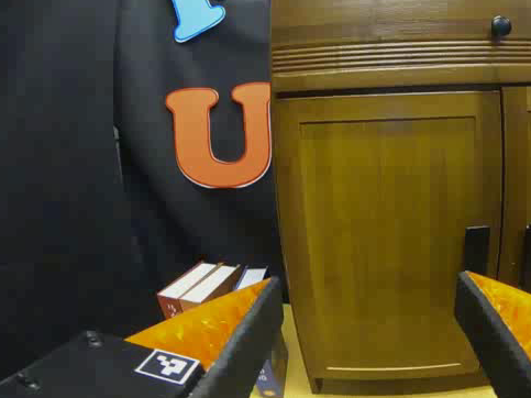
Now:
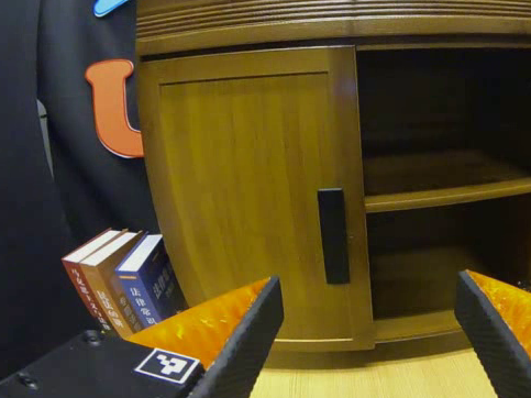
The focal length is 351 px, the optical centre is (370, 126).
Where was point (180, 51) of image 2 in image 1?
[324, 89]
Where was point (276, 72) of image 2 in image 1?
[427, 115]
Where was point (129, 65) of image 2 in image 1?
[214, 95]
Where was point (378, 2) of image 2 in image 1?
[518, 50]
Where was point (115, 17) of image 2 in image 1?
[199, 44]
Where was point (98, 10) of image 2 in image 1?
[179, 35]
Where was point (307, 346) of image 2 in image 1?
[415, 373]
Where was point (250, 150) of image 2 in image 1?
[396, 191]
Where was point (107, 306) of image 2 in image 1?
hidden
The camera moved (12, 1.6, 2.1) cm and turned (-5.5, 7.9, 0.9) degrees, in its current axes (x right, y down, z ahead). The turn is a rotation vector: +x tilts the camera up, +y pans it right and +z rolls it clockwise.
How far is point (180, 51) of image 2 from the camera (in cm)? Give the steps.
Match in image 1: (324, 89)
Lens distortion: too large to triangulate
Depth by eye ≈ 37.6 cm
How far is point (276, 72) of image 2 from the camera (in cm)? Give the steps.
Match in image 1: (427, 115)
Lens distortion: too large to triangulate
Depth by eye ≈ 39.6 cm
